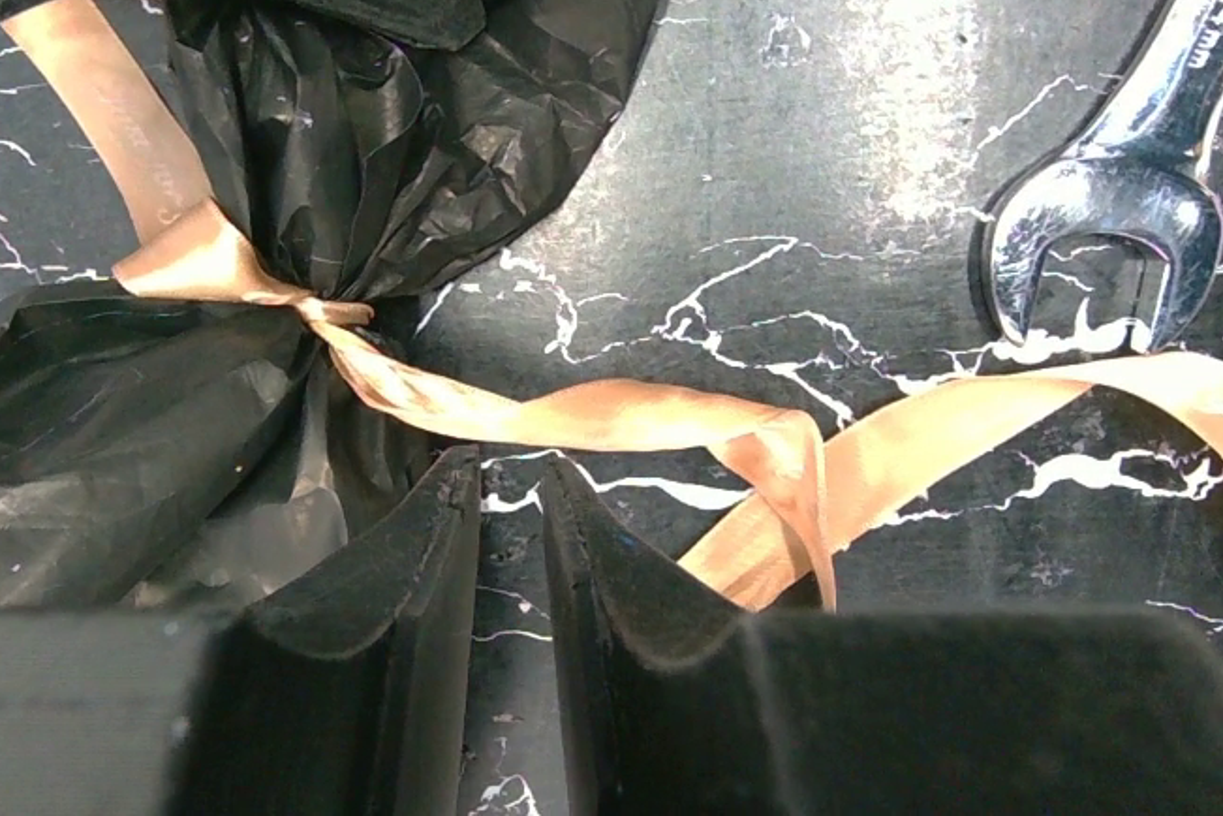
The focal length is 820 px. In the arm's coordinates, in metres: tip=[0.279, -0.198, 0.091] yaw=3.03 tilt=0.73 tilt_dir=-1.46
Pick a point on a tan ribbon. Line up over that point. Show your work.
Tan ribbon: at (594, 412)
Going straight down, the gripper lands at: (542, 421)
Offset right in the picture ≈ 0.011 m
Offset up in the picture ≈ 0.001 m
Picture right, in the arm's axes = (cos(yaw), sin(yaw)) = (cos(3.03), sin(3.03)) = (-0.994, 0.111)
Picture up, in the arm's axes = (-sin(yaw), cos(yaw)) = (-0.111, -0.994)
Move = offset right × picture right + offset up × picture up = 0.011 × (-0.994, 0.111) + 0.001 × (-0.111, -0.994) = (-0.011, 0.000) m
New position = tip + move = (0.279, -0.198) + (-0.011, 0.000) = (0.268, -0.198) m
Distance to move = √((-0.011)² + 0.000²) = 0.011 m
Lined up before moving (within 0.02 m)? 0.011 < 0.02, so yes
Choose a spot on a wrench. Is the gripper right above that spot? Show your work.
Wrench: at (1130, 196)
Going straight down, the gripper lands at: (542, 421)
Offset right in the picture ≈ 0.129 m
Offset up in the picture ≈ 0.052 m
Picture right, in the arm's axes = (cos(yaw), sin(yaw)) = (cos(3.03), sin(3.03)) = (-0.994, 0.111)
Picture up, in the arm's axes = (-sin(yaw), cos(yaw)) = (-0.111, -0.994)
Move = offset right × picture right + offset up × picture up = 0.129 × (-0.994, 0.111) + 0.052 × (-0.111, -0.994) = (-0.134, -0.037) m
New position = tip + move = (0.279, -0.198) + (-0.134, -0.037) = (0.145, -0.235) m
Distance to move = √((-0.134)² + (-0.037)²) = 0.139 m
Lined up (within 0.02 m)? 0.139 ≥ 0.02, so no
